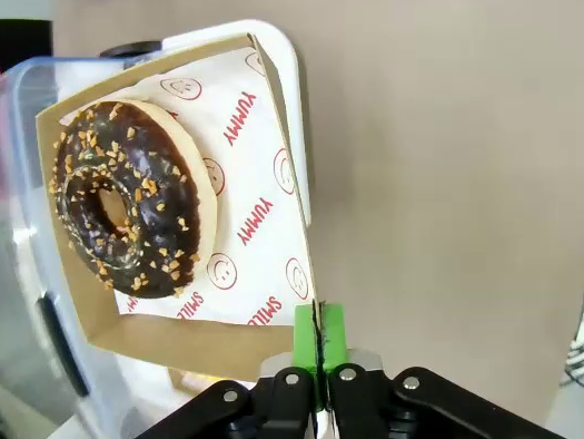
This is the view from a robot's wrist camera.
Can you tell how far the point at [436, 347] is from the camera?
Answer: 14.4 inches
Which is nearer in depth, the point at [352, 184] or the point at [578, 327]?
Answer: the point at [352, 184]
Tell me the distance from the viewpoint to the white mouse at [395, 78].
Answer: not in the image
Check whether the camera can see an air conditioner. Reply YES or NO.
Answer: NO
Can you see the cardboard tray? Reply YES or NO.
Answer: YES
